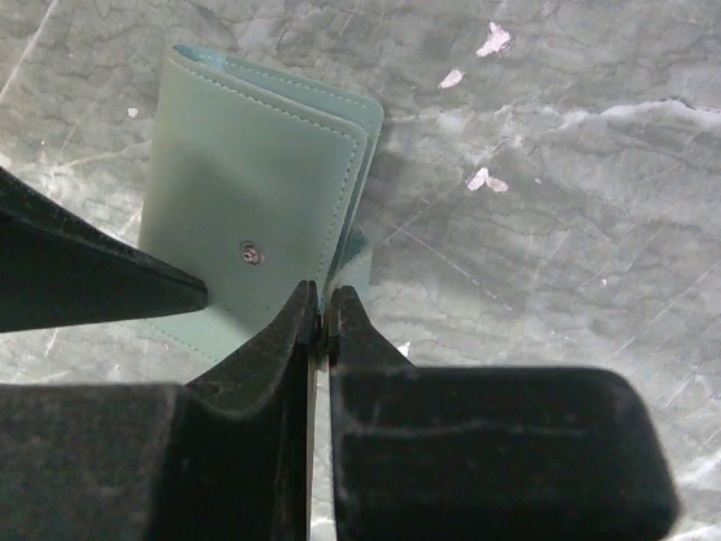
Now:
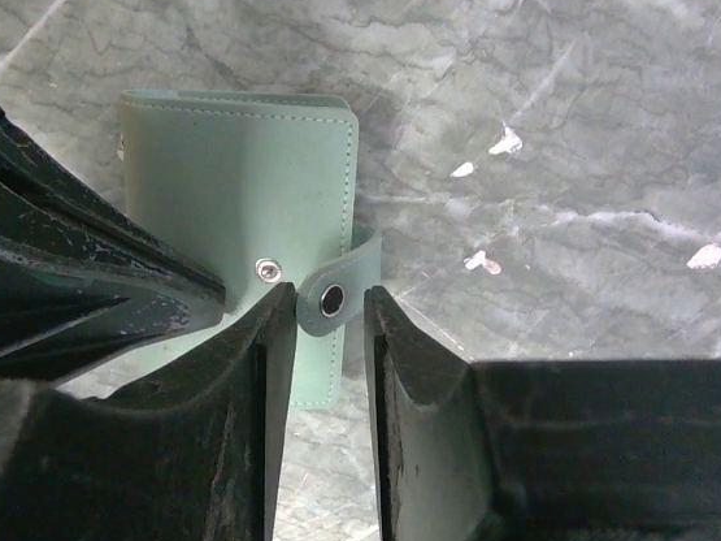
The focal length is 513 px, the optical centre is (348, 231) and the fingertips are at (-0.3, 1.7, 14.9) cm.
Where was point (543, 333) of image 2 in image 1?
[568, 258]
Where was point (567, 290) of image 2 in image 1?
[588, 205]
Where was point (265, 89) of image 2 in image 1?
[246, 27]
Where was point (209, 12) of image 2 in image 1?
out of view
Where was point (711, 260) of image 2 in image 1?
out of view
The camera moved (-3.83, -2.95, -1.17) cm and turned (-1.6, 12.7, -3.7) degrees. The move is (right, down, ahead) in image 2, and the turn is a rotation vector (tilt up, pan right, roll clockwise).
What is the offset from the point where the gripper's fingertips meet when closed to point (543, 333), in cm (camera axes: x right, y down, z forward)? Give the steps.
Same point in image 1: (568, 258)
Lens distortion: small
Corrected for the turn = (568, 258) rotated by (1.6, -12.7, 3.7) degrees = (442, 252)
Shift in x = 442 - 543 = -101 px
Pixels from centre = 442 - 348 = 94 px
Depth = (focal length · move right - pixels from centre · move ahead) / shift = (513 · (-3.83) - 94 · (-1.17)) / (-101) = (-1964.79 - (-109.98)) / (-101) = -1854.81 / (-101) = 18.4 cm
Right of the camera = (x - centre x) · depth / focal length = (543 - 348) · 18.4 / 513 = 7.0 cm
Down from the camera = (y - centre y) · depth / focal length = (333 - 231) · 18.4 / 513 = 3.7 cm
Offset = (right, down, depth) - fingertips = (7.0, 3.7, 18.4) - (-0.3, 1.7, 14.9) = (7.3, 2.0, 3.5) cm
Between the fingers? no
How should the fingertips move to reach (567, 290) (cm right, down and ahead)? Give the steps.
Same point in image 1: (588, 205)
Lens distortion: small
Corrected for the turn = (588, 205) rotated by (1.6, -12.7, 3.7) degrees = (462, 204)
Shift in x = 462 - 567 = -105 px
Pixels from centre = 462 - 348 = 114 px
Depth = (focal length · move right - pixels from centre · move ahead) / shift = (513 · (-3.83) - 114 · (-1.17)) / (-105) = (-1964.79 - (-133.38)) / (-105) = -1831.41 / (-105) = 17.4 cm
Right of the camera = (x - centre x) · depth / focal length = (567 - 348) · 17.4 / 513 = 7.4 cm
Down from the camera = (y - centre y) · depth / focal length = (290 - 231) · 17.4 / 513 = 2.0 cm
Offset = (right, down, depth) - fingertips = (7.4, 2.0, 17.4) - (-0.3, 1.7, 14.9) = (7.7, 0.3, 2.5) cm
Between the fingers? no
